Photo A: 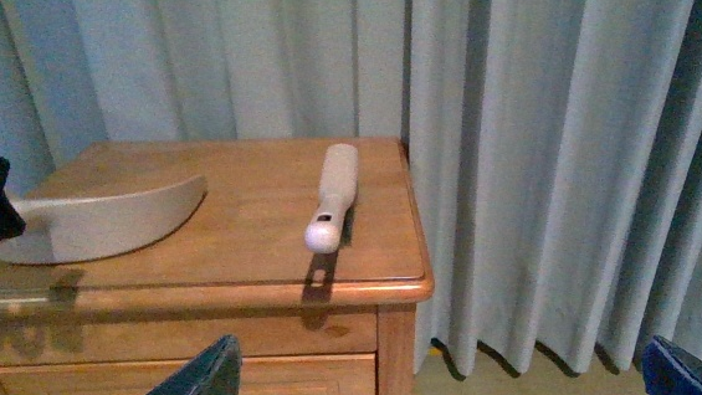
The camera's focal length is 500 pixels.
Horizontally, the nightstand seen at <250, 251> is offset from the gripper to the left.
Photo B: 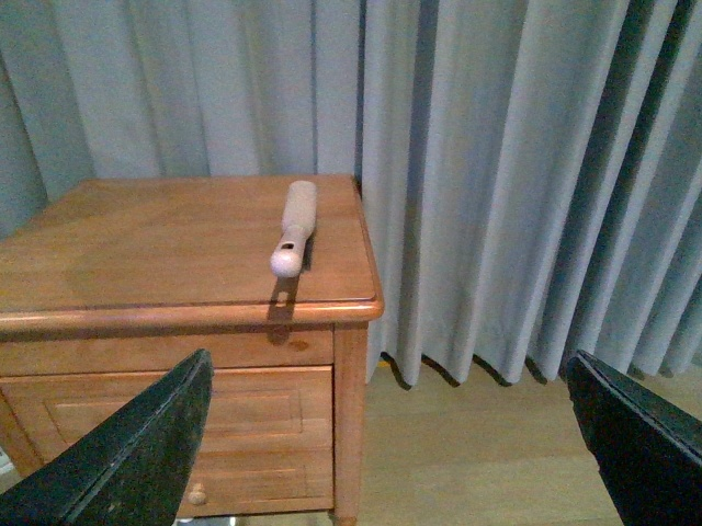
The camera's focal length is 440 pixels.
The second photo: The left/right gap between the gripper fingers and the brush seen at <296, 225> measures 6.4 cm to the left.
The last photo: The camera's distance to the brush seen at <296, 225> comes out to 44.4 cm.
